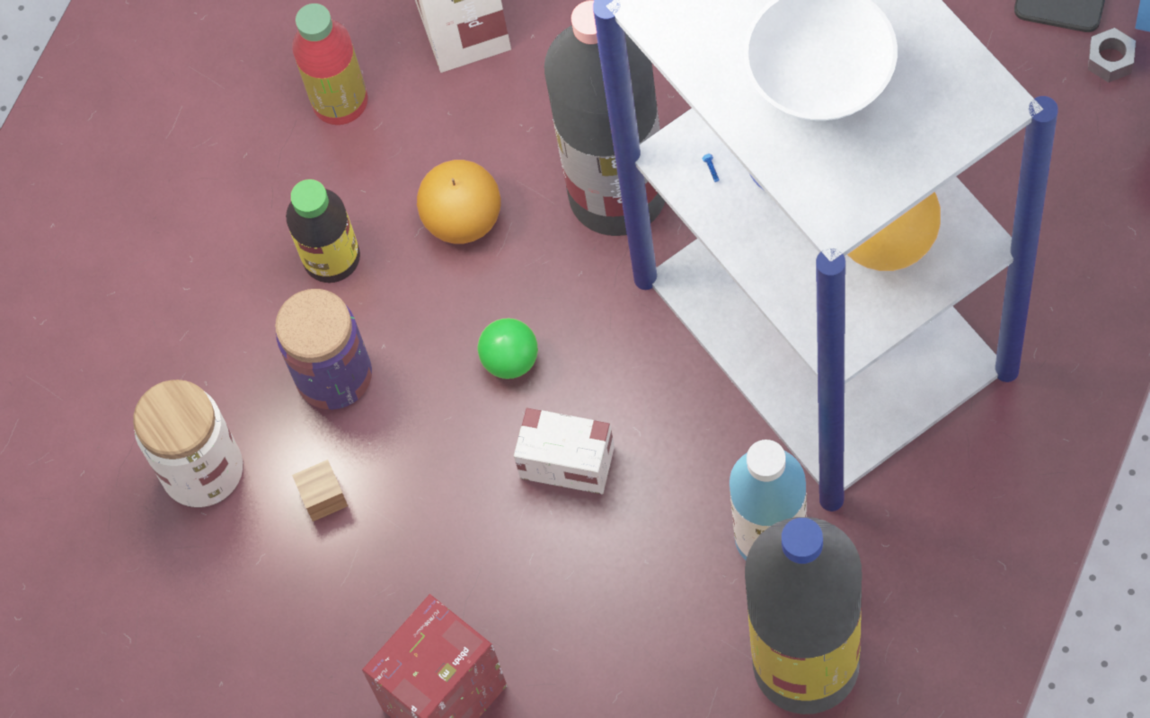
1. How broad is the nut at column 1118, row 44? Round it. Don't use digits.
four centimetres
2. How broad is the box at column 564, row 450? Round it. Don't use digits.
eight centimetres
3. How broad is the jar at column 322, row 349? Round it. Don't use digits.
seven centimetres
4. How broad is the ball at column 508, row 348? Round it. Don't use digits.
five centimetres
5. Tell me the distance between the box at column 564, row 450 and the nut at column 1118, row 44. Round it. Don't use digits.
sixty-three centimetres
6. If I'm looking through this camera, how far away is the box at column 564, row 450? Round it. Don't use digits.
two hundred forty-five centimetres
7. what is distance between the ball at column 508, row 348 and the jar at column 322, row 349
Round it. Don't use digits.
sixteen centimetres
